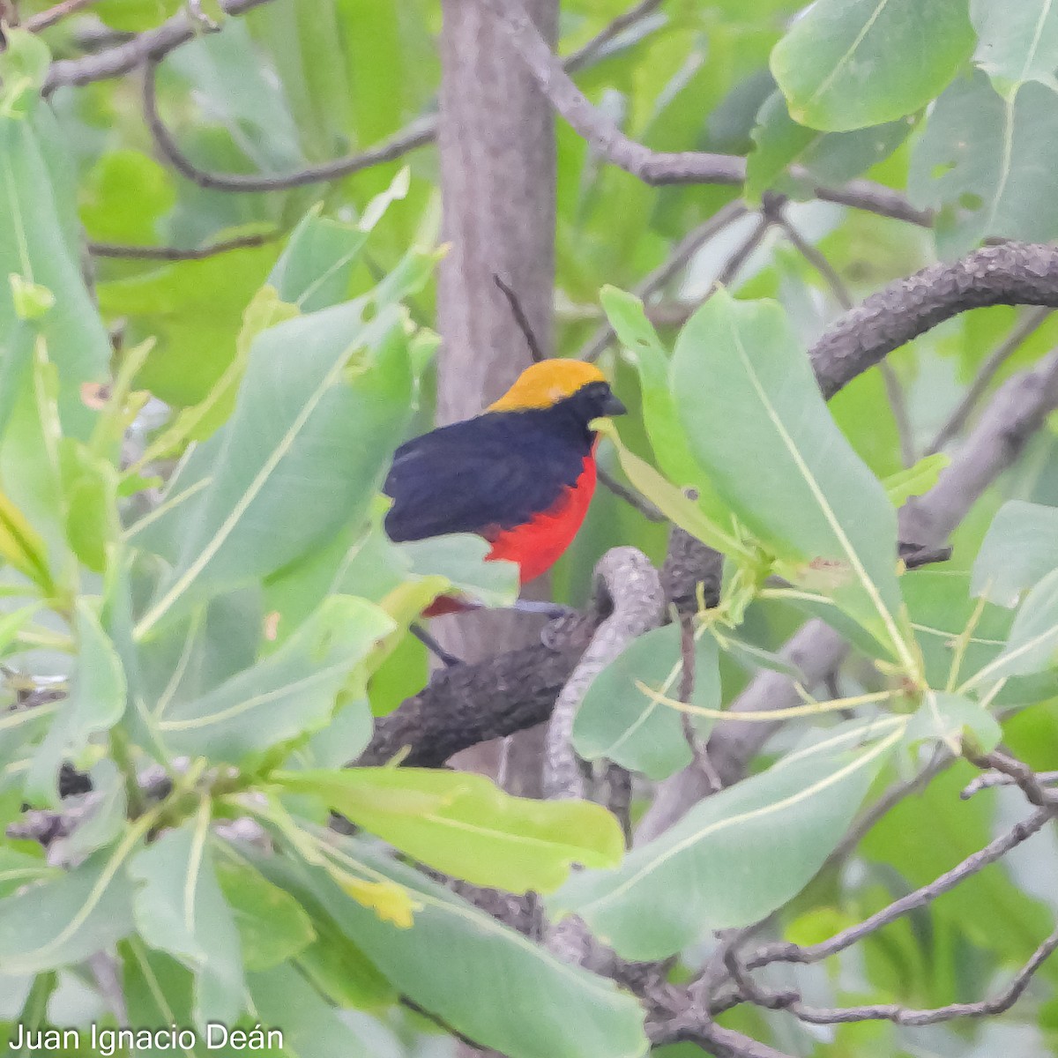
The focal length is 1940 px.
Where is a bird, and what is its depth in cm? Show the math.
Pixel: (507, 471)
Endpoints: (392, 540), (608, 388)
Apparent size = √((608 − 392)² + (540 − 388)²) = 264 px
True size ≈ 10.0 cm
Depth = focal length × true size ÷ apparent size = 1940 × 10.0 ÷ 264 = 73.5 cm
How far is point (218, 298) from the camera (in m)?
0.763
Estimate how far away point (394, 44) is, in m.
0.768
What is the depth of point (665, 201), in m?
0.763
